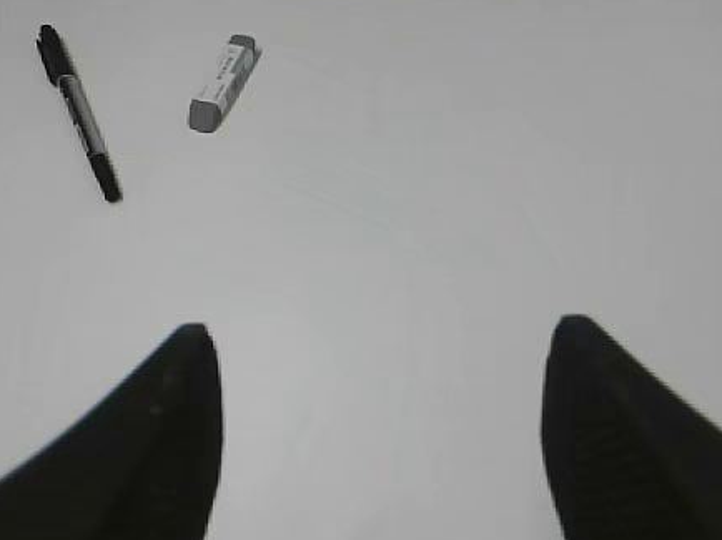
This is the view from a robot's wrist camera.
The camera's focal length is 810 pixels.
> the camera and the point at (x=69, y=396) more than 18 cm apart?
yes
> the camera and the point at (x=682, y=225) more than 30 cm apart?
yes
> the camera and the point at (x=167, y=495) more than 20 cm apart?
no
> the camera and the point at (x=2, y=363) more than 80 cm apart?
no
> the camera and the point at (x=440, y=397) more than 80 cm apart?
no
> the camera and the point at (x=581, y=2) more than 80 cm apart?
no
